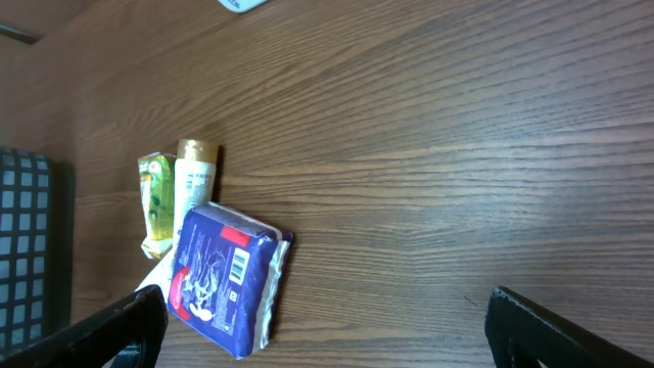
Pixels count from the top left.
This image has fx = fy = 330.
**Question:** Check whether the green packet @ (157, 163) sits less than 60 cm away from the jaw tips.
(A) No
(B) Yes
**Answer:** (B) Yes

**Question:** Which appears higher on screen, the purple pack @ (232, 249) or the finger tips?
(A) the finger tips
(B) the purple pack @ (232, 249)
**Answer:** (B) the purple pack @ (232, 249)

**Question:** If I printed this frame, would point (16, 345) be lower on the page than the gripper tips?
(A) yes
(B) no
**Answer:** (A) yes

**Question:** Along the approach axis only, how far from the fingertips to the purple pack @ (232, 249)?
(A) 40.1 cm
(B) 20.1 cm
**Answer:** (B) 20.1 cm

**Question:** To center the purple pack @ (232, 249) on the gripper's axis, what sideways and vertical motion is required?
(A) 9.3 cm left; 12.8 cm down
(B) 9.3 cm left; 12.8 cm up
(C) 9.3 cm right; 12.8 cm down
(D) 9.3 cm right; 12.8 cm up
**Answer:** (A) 9.3 cm left; 12.8 cm down

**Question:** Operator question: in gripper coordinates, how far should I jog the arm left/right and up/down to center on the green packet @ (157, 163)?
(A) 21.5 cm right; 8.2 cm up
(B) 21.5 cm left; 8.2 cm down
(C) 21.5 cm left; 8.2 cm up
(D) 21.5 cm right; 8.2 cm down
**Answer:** (B) 21.5 cm left; 8.2 cm down

